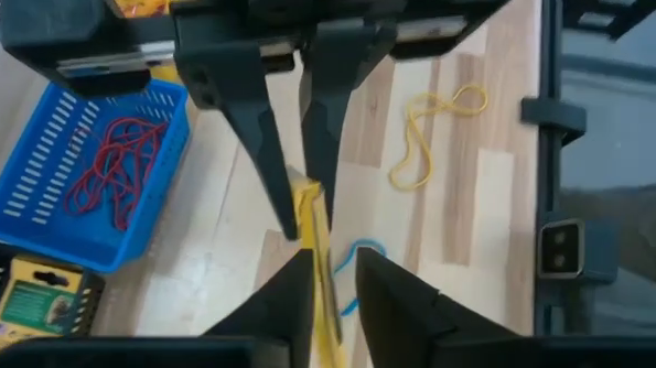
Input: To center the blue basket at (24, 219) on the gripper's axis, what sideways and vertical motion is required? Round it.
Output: left: 0.24 meters, then down: 0.06 meters
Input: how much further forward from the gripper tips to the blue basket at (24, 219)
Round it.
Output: 0.17 meters
